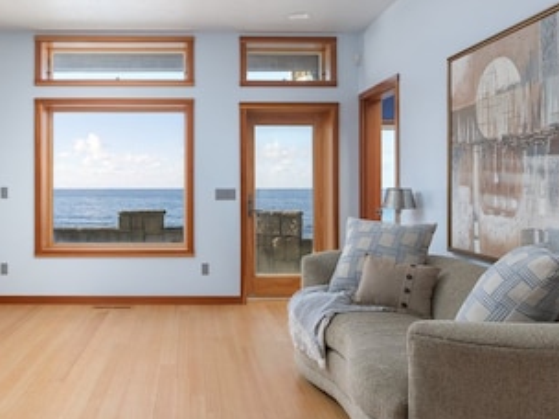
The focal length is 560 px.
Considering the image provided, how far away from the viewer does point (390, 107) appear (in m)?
5.67

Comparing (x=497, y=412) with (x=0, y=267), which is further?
(x=0, y=267)

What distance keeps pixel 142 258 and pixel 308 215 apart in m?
1.82

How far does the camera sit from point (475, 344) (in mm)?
1913

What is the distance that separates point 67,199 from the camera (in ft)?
18.8

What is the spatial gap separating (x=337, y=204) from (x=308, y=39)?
1728mm

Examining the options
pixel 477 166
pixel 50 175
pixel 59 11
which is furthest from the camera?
pixel 50 175

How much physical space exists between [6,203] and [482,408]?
15.9ft

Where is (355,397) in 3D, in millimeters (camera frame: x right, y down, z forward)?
(290, 766, 2392)

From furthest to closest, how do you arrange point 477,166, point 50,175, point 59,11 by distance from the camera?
1. point 50,175
2. point 59,11
3. point 477,166

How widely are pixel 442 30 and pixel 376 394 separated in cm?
279

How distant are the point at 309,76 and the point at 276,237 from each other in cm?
173

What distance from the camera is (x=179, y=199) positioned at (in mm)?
5937

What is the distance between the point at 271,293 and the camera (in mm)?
6065

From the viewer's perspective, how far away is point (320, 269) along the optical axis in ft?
13.2

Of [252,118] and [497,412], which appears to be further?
[252,118]

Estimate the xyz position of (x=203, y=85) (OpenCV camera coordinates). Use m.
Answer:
(-0.80, -1.28, 5.65)

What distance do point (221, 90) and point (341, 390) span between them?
3558mm

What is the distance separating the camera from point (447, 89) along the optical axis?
3951mm

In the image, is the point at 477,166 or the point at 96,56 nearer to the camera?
the point at 477,166

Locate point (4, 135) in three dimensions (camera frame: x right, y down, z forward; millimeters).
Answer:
(-2799, -762, 5267)

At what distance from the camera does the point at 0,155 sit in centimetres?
527

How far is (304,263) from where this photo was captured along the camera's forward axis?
13.2ft
